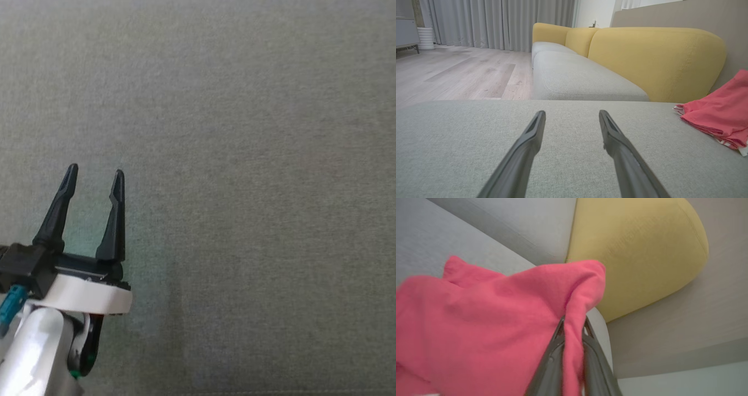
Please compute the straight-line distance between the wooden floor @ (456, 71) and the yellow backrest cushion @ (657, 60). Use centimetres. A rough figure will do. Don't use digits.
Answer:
one hundred ninety-three centimetres
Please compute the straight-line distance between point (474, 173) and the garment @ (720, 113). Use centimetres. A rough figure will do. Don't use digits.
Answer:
fifty centimetres
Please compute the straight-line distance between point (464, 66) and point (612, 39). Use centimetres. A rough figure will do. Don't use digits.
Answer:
one hundred eighty-three centimetres
